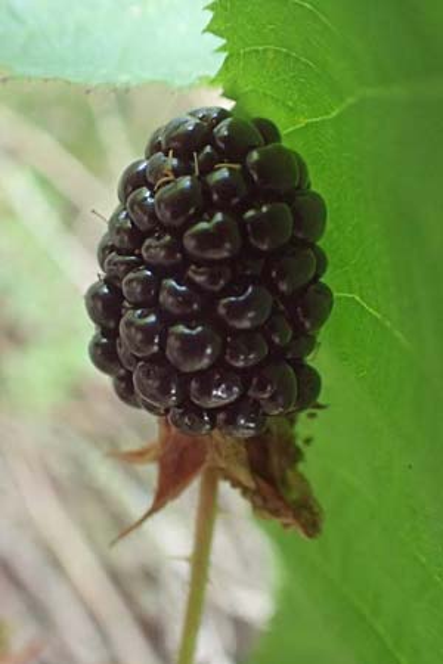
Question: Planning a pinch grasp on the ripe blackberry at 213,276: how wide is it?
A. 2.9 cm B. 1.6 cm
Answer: B.

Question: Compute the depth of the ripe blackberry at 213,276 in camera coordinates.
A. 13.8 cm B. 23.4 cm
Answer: A.

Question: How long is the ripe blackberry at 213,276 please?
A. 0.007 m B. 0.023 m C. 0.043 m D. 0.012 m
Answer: B.

